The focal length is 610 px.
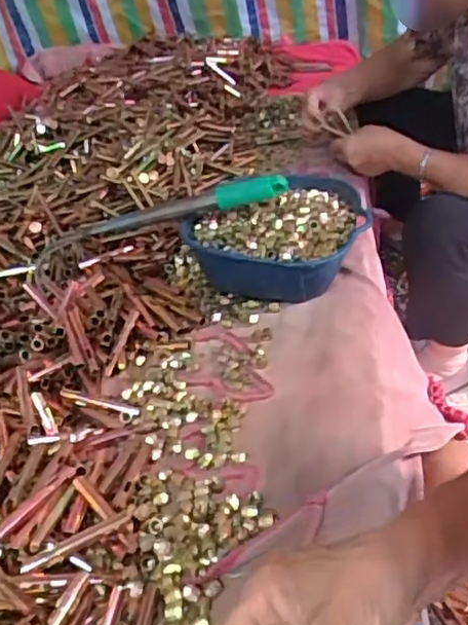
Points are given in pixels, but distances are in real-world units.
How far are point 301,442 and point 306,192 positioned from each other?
35.9 cm

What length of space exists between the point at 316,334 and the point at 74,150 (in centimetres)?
74.6

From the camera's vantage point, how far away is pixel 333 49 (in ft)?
5.384

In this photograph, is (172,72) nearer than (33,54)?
Yes

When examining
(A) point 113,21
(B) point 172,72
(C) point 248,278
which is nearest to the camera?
(C) point 248,278

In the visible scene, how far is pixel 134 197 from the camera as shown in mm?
927

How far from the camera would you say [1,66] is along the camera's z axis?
1.686 meters

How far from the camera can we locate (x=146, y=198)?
0.933m

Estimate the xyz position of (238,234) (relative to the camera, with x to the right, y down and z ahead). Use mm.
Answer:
(6, -93, 730)

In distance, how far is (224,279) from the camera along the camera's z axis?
755 millimetres

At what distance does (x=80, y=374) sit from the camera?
26.59 inches

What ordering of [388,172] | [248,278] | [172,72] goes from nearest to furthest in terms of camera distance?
[248,278]
[388,172]
[172,72]

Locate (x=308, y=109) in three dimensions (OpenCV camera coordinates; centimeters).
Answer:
(13.5, -36.6, 108.4)

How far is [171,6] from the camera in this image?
1.654 m

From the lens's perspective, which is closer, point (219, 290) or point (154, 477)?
point (154, 477)

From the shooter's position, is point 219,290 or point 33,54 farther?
point 33,54

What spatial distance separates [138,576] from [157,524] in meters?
0.044

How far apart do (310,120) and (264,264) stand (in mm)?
499

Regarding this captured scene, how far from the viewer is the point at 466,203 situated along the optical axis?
90.5cm

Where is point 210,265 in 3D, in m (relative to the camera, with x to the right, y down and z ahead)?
(-0.028, -0.058, 0.755)

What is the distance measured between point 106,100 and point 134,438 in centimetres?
95.4

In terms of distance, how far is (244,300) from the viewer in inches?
29.84

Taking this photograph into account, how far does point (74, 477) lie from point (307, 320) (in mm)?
317
